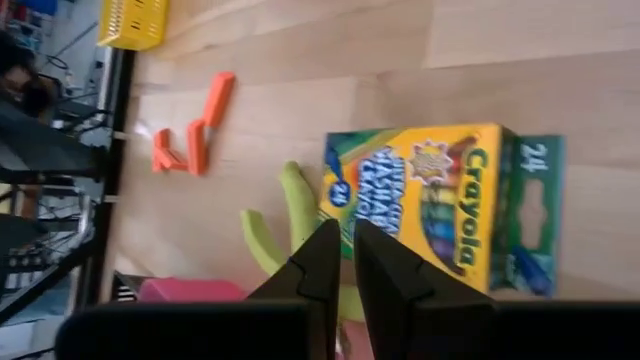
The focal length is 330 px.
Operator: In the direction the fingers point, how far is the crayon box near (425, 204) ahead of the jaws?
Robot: About 4.5 cm along the axis.
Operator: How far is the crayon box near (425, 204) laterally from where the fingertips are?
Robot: It comes to 4.0 cm right.
